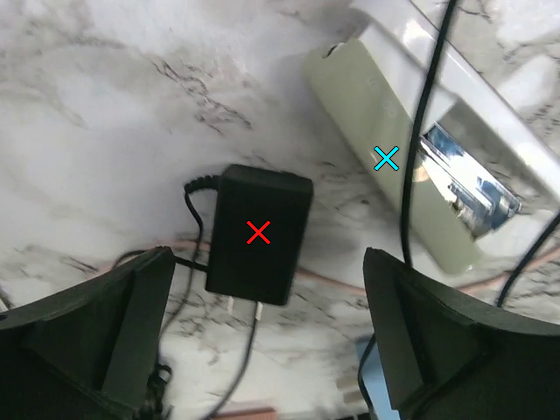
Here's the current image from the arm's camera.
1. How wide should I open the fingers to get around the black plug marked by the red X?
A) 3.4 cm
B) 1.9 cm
A) 3.4 cm
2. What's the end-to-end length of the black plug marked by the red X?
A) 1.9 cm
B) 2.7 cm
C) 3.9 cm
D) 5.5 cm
D) 5.5 cm
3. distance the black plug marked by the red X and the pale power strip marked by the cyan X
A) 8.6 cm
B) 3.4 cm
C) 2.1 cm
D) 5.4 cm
D) 5.4 cm
